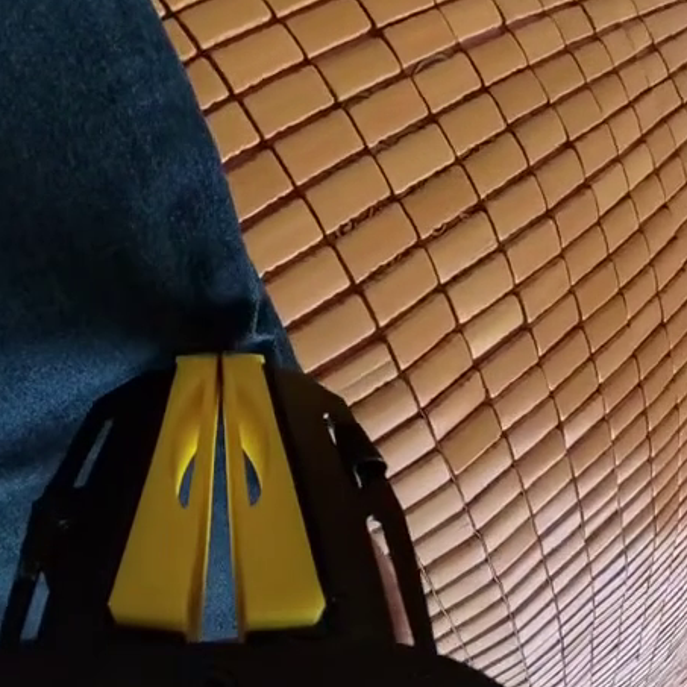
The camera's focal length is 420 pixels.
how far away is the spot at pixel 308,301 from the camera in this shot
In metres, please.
0.182 metres
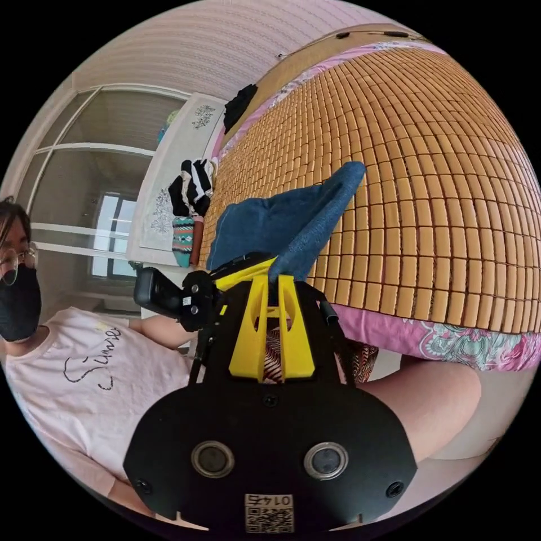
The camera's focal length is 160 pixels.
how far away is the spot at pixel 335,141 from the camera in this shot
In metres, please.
0.259 metres
